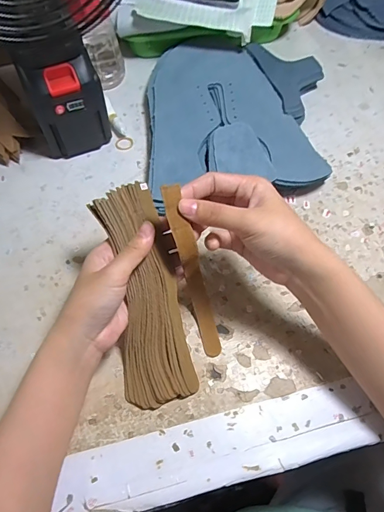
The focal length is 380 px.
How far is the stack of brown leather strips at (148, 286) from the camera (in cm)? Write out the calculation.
Opposite edges: (118, 187), (165, 404)
True size ≈ 19.6 cm
Size in pixels = √((165 - 118)² + (404 - 187)²) = 222 px
Distance from the camera = focal length · true size / size in pixels = 380 · 19.6 / 222 = 33.5 cm
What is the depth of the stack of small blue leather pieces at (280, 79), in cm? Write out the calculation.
Opposite edges: (251, 43), (301, 123)
True size ≈ 12.4 cm
Size in pixels = √((301 - 251)² + (123 - 43)²) = 94 px
Distance from the camera = focal length · true size / size in pixels = 380 · 12.4 / 94 = 50.1 cm
